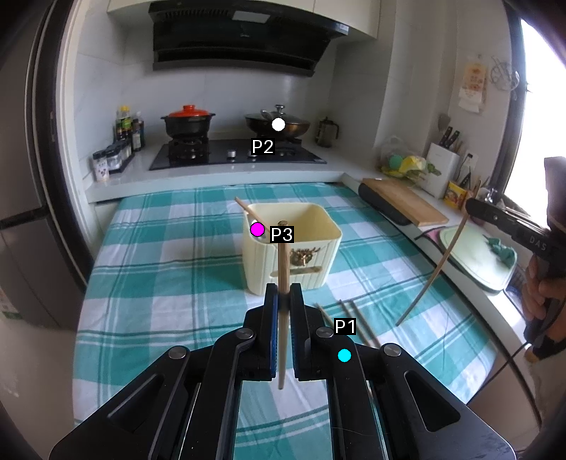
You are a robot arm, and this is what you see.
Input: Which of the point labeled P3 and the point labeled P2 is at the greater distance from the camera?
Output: point labeled P2
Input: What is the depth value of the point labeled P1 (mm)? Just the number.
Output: 61
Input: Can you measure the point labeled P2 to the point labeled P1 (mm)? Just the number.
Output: 935
